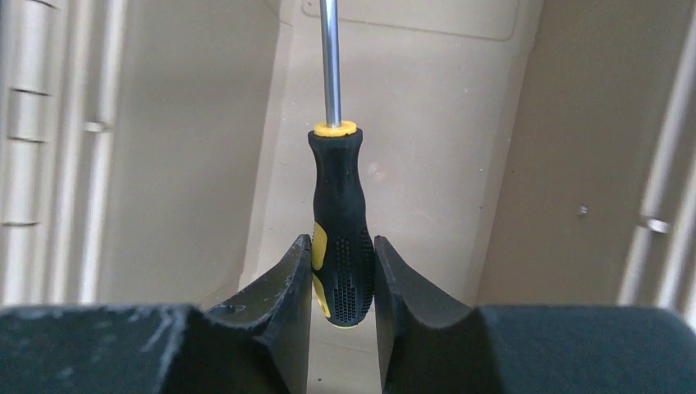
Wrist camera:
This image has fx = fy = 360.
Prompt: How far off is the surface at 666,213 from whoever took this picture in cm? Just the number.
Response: 11.2

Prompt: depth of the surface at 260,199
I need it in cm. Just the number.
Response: 29.0

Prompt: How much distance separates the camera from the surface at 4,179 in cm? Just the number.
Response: 12.4

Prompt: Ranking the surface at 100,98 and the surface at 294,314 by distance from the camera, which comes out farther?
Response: surface at 100,98

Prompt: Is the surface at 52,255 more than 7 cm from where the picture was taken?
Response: Yes

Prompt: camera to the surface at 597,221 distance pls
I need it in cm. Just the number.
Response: 14.3

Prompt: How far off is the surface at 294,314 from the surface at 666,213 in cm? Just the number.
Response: 12.0

